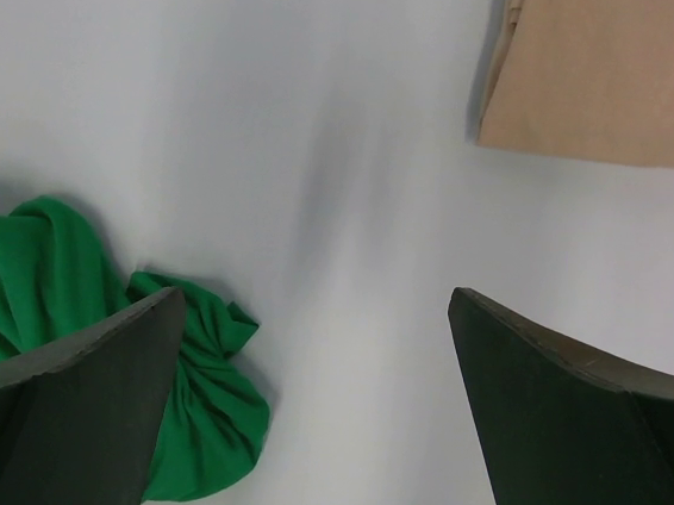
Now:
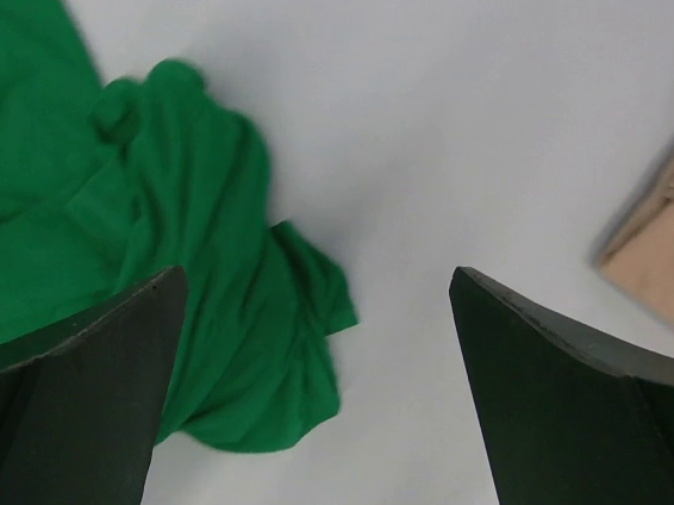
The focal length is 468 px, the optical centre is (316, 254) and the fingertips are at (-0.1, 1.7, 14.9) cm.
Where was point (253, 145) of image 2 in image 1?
[55, 228]
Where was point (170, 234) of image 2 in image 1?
[16, 347]
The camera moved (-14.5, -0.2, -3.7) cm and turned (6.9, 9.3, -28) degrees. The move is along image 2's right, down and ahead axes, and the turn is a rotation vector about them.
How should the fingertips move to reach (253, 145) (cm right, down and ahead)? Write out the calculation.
In image 1: (55, 228)
Lens distortion: small
Without the rotation = (55, 228) rotated by (-6.9, -9.3, 28) degrees = (-12, 133)
Parallax in x = -12 - 253 = -265 px
Pixels from centre = -12 - 316 = -328 px
Depth = (focal length * move right - pixels from centre * move ahead) / parallax = (468 * (-14.5) - (-328) * (-3.7)) / (-265) = (-6786 - 1213.6) / (-265) = -7999.6 / (-265) = 30.2 cm
Right of the camera = (x - centre x) * depth / focal length = (253 - 316) * 30.2 / 468 = -4.1 cm
Down from the camera = (y - centre y) * depth / focal length = (145 - 254) * 30.2 / 468 = -7.0 cm
From the fingertips = (right, down, depth) - fingertips = (-4.1, -7.0, 30.2) - (-0.1, 1.7, 14.9) = (-4.0, -8.7, 15.3) cm
Is that point where the fingertips would close? no
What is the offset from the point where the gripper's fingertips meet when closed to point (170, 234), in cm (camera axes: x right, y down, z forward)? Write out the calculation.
In image 1: (16, 347)
Lens distortion: small
Without the rotation = (16, 347) rotated by (-6.9, -9.3, 28) degrees = (-132, 225)
Parallax in x = -132 - 170 = -302 px
Pixels from centre = -132 - 316 = -448 px
Depth = (focal length * move right - pixels from centre * move ahead) / parallax = (468 * (-14.5) - (-448) * (-3.7)) / (-302) = (-6786 - 1657.6) / (-302) = -8443.6 / (-302) = 28.0 cm
Right of the camera = (x - centre x) * depth / focal length = (170 - 316) * 28.0 / 468 = -8.7 cm
Down from the camera = (y - centre y) * depth / focal length = (234 - 254) * 28.0 / 468 = -1.2 cm
From the fingertips = (right, down, depth) - fingertips = (-8.7, -1.2, 28.0) - (-0.1, 1.7, 14.9) = (-8.6, -2.9, 13.1) cm
Is that point where the fingertips would close? no
